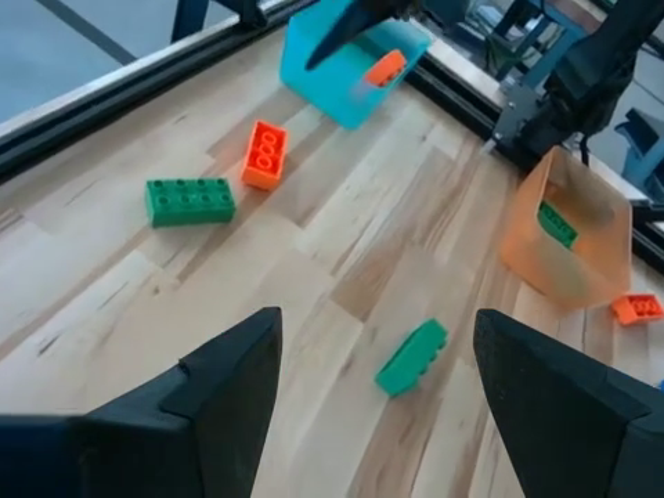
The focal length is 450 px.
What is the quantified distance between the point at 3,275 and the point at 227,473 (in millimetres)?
295

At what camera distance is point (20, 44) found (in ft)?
5.160

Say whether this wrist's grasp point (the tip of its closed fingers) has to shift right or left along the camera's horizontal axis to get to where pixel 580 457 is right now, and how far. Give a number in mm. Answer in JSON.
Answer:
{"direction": "right", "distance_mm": 25}

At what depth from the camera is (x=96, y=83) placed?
1.295 feet

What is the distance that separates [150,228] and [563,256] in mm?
393

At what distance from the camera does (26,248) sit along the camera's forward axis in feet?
1.006

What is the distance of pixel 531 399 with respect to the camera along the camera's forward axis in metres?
0.080

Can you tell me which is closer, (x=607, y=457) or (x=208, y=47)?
(x=607, y=457)

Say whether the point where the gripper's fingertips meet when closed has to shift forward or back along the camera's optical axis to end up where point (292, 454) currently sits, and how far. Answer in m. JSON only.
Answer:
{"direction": "forward", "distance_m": 0.195}

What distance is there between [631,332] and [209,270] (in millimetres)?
501

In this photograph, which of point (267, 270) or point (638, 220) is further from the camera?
point (638, 220)

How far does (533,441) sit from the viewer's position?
0.080 metres

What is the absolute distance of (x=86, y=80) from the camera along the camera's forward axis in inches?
62.90

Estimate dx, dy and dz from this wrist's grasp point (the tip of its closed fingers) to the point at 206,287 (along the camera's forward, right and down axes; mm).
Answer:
(237, -109, 9)

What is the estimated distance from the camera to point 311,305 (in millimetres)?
374

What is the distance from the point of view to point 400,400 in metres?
0.358

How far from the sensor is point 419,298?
1.394 ft

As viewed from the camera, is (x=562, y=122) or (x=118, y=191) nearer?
(x=118, y=191)

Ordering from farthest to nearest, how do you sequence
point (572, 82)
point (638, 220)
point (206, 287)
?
point (638, 220) → point (572, 82) → point (206, 287)

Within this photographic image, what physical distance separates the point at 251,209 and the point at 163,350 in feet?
0.482

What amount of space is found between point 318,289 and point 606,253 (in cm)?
37.0

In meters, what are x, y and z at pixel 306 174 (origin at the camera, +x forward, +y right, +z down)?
(0.453, -0.025, -0.074)

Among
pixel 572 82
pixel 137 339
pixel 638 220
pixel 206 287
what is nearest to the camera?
pixel 137 339

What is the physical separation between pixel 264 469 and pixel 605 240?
491 mm

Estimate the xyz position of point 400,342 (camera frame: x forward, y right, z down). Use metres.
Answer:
(0.389, 0.060, 0.081)

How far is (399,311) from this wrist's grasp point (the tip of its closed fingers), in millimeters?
303

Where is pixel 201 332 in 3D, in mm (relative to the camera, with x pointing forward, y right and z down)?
(325, -94, 60)
